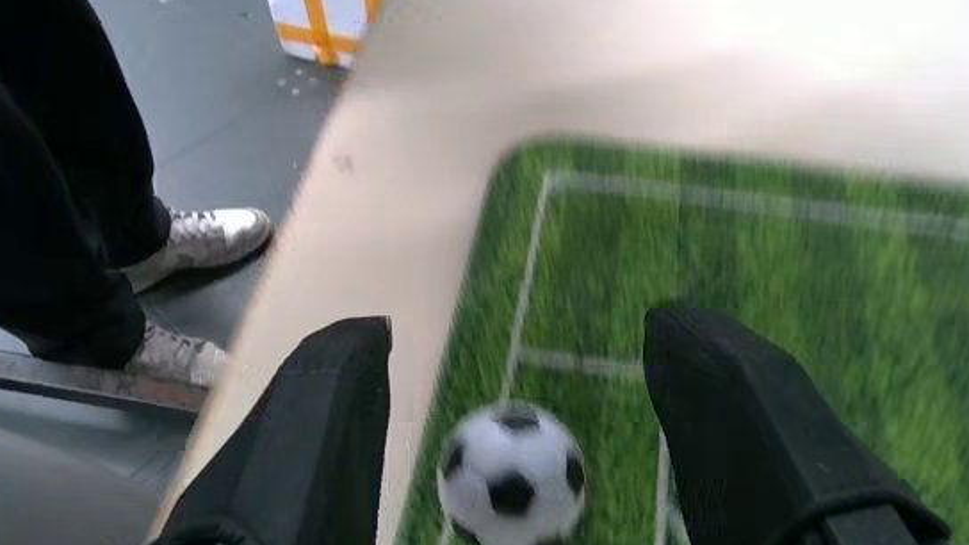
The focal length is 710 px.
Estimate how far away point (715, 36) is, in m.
0.197
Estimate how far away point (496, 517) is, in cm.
10.2
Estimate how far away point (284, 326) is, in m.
0.147
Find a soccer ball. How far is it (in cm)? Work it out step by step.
Position in the image: (512, 467)
Edges: (476, 410), (546, 544)
Size in pixels = sqrt((546 - 476)**2 + (544 - 410)**2) = 151 px
True size ~ 2.3 cm
Depth = focal length * true size / size in pixels = 710 * 2.3 / 151 = 10.8 cm
